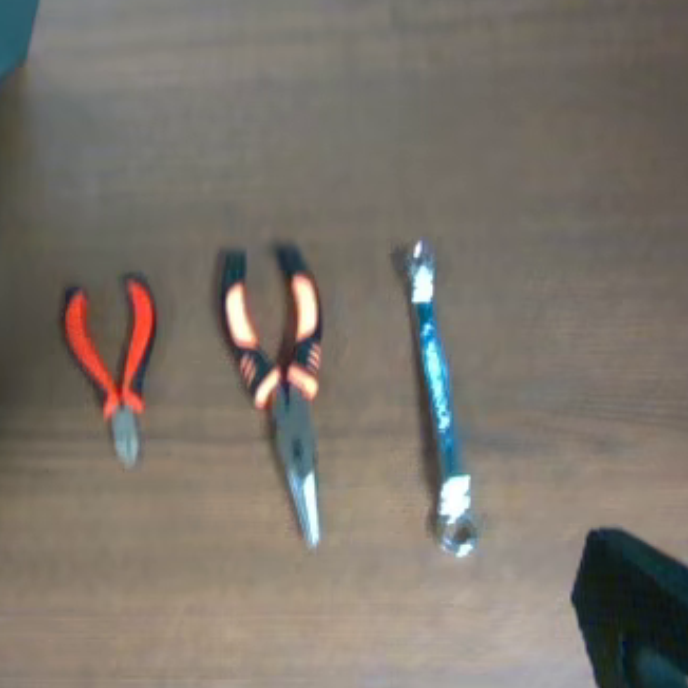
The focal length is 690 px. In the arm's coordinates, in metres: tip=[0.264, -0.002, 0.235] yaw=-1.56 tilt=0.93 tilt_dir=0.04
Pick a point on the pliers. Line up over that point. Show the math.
Pliers: pixel (281, 383)
Going straight down, the gripper lands at: (269, 648)
Offset right in the picture ≈ 0.008 m
Offset up in the picture ≈ 0.125 m
Picture right, in the arm's axes = (cos(yaw), sin(yaw)) = (cos(-1.56), sin(-1.56)) = (0.011, -1.000)
Picture up, in the arm's axes = (-sin(yaw), cos(yaw)) = (1.000, 0.011)
Move = offset right · picture right + offset up · picture up = 0.008 · (0.011, -1.000) + 0.125 · (1.000, 0.011) = (0.125, -0.007) m
Goal = tip + move = (0.264, -0.002) + (0.125, -0.007) = (0.389, -0.009) m
Distance to move = √(0.125² + (-0.007)²) = 0.125 m
Already lined up (within 0.02 m)? 0.125 ≥ 0.02, so no
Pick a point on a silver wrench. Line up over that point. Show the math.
Silver wrench: pixel (454, 522)
Going straight down, the gripper lands at: (269, 648)
Offset right in the picture ≈ 0.092 m
Offset up in the picture ≈ 0.055 m
Picture right, in the arm's axes = (cos(yaw), sin(yaw)) = (cos(-1.56), sin(-1.56)) = (0.011, -1.000)
Picture up, in the arm's axes = (-sin(yaw), cos(yaw)) = (1.000, 0.011)
Move = offset right · picture right + offset up · picture up = 0.092 · (0.011, -1.000) + 0.055 · (1.000, 0.011) = (0.056, -0.091) m
Goal = tip + move = (0.264, -0.002) + (0.056, -0.091) = (0.320, -0.093) m
Distance to move = √(0.056² + (-0.091)²) = 0.107 m
Already lined up (within 0.02 m)? 0.107 ≥ 0.02, so no
